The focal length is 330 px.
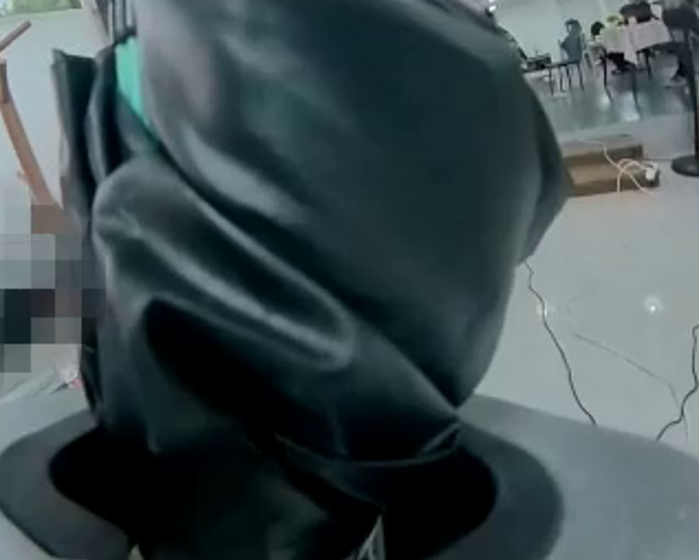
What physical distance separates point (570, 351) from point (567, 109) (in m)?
3.216

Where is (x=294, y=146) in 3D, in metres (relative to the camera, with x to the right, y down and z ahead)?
(-0.010, -0.025, 0.059)

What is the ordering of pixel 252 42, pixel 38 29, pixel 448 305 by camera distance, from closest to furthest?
pixel 252 42
pixel 448 305
pixel 38 29

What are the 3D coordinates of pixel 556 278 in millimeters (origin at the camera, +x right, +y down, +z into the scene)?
(1028, 21, 1602)

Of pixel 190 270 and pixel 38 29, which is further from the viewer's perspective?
pixel 38 29

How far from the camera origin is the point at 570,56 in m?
3.628

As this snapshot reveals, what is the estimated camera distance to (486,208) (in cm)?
7.2

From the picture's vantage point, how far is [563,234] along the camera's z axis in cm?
183.8

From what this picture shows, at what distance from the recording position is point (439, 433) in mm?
80

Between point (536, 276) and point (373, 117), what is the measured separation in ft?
6.108

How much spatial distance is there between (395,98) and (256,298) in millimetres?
48

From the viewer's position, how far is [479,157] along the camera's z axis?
0.221 feet

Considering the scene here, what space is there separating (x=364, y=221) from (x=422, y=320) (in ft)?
0.086

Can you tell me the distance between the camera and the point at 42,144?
0.925 meters

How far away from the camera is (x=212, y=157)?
0.191 ft

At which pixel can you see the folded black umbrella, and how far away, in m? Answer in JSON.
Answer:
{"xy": [303, 210], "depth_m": 0.062}

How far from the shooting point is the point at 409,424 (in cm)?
7.8
